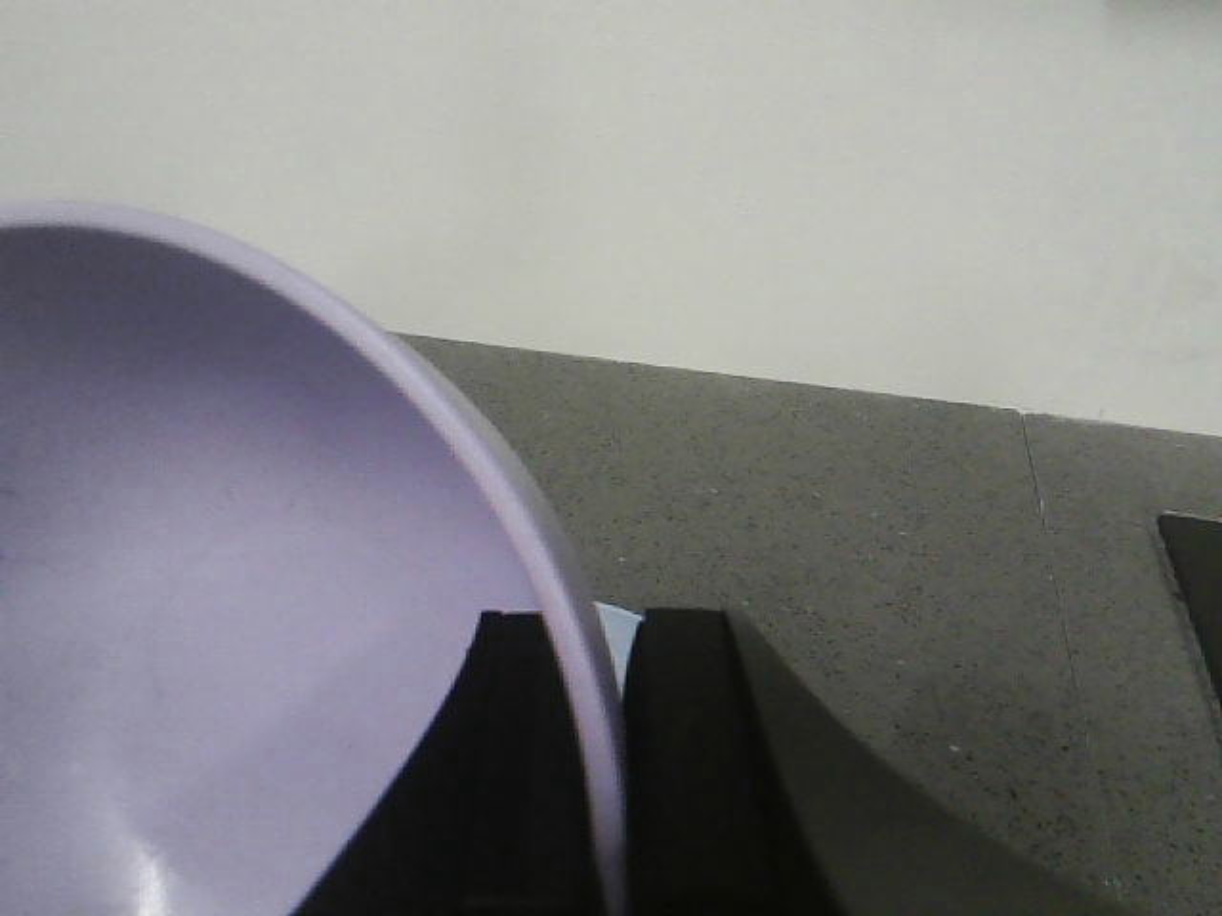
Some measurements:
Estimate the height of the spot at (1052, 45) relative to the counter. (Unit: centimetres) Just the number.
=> 22.7
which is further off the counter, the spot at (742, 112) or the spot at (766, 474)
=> spot at (742, 112)
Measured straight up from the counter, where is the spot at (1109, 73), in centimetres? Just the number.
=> 21.4
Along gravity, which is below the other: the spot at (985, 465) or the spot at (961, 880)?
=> spot at (985, 465)
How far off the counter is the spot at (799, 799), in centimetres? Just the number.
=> 26.9
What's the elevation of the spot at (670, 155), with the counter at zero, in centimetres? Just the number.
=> 15.2
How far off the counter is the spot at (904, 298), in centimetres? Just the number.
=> 7.1
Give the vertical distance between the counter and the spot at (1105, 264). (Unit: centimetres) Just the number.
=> 10.5
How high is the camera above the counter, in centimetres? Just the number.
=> 33.3
